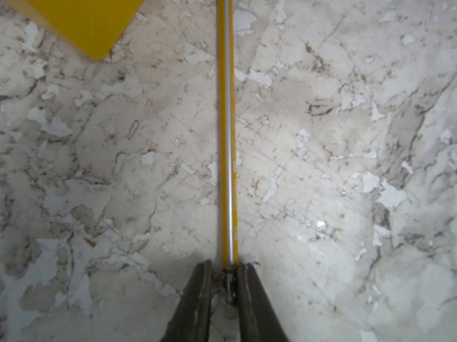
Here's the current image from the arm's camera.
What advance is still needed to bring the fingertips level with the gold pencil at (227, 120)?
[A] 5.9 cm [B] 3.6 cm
B
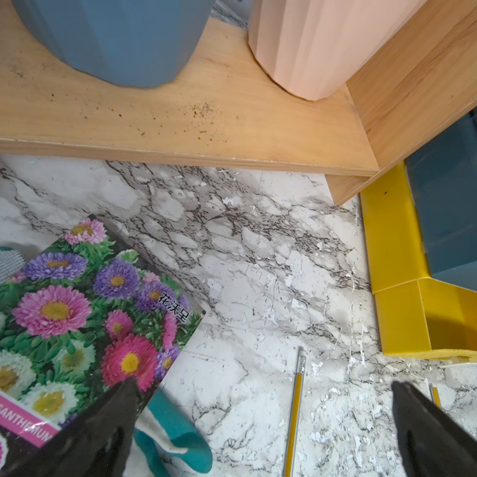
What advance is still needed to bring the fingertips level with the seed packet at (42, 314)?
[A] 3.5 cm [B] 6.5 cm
B
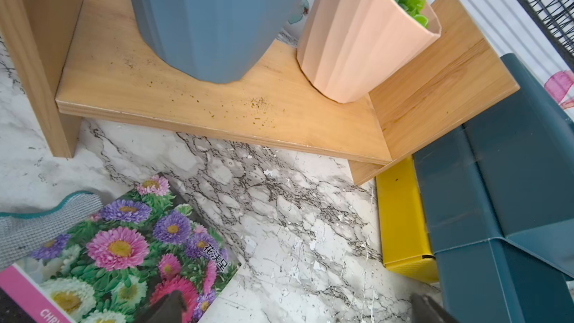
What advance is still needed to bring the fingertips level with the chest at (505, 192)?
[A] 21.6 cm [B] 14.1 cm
B
